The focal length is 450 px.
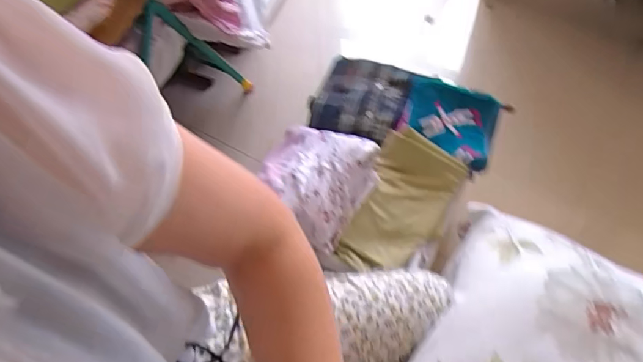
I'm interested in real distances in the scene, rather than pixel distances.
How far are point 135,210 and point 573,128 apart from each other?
1728 mm

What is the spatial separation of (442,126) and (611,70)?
3.148ft

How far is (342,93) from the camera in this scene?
957 millimetres

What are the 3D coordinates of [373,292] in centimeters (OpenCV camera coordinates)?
(6.5, 14.0, 56.2)

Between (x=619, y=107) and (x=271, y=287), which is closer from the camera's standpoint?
(x=271, y=287)

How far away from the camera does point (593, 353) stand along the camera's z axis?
499 millimetres

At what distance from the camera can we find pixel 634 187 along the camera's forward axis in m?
1.54

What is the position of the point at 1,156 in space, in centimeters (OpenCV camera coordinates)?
(-12.5, -1.0, 17.5)

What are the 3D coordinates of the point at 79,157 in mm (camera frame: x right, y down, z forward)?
(-104, -10, 193)

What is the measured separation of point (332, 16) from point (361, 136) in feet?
3.98

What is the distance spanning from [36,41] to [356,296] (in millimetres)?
450

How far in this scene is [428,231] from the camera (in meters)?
0.80

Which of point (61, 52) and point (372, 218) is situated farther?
point (372, 218)

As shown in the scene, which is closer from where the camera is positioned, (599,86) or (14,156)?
(14,156)

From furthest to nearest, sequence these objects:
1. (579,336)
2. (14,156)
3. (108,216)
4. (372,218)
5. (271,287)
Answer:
(372,218) > (579,336) > (271,287) > (108,216) > (14,156)

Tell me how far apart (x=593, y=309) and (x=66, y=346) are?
550mm

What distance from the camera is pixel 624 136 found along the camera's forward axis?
1.53 metres

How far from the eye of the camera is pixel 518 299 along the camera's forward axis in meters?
0.53

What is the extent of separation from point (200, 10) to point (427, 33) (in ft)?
3.46

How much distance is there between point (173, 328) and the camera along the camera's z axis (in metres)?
0.31

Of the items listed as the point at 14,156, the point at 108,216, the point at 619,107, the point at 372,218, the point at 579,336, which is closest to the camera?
the point at 14,156

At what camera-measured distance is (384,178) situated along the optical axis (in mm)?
851

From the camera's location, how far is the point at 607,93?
1.51 metres
